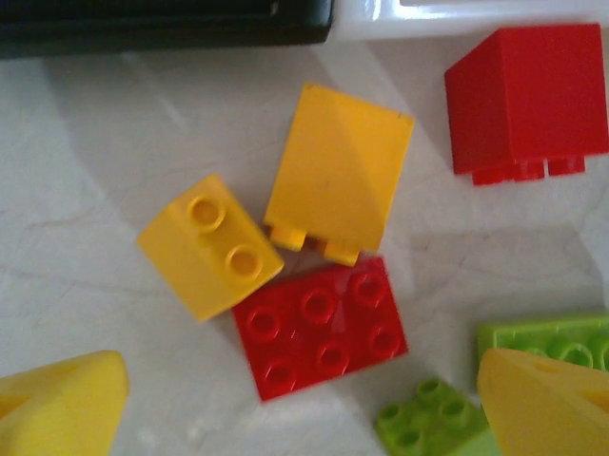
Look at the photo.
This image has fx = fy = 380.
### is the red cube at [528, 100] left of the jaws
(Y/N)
N.

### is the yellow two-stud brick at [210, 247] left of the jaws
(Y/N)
Y.

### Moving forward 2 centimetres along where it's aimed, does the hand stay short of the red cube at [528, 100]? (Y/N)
Y.

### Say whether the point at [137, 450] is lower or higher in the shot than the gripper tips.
Lower.

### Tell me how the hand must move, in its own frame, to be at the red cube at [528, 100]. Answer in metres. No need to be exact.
Right by 0.06 metres, up by 0.06 metres, forward by 0.04 metres.

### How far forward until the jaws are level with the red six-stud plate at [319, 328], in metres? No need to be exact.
About 0.02 metres.

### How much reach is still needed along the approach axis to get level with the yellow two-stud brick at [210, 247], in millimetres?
About 17 millimetres.

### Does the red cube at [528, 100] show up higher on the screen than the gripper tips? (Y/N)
Y.

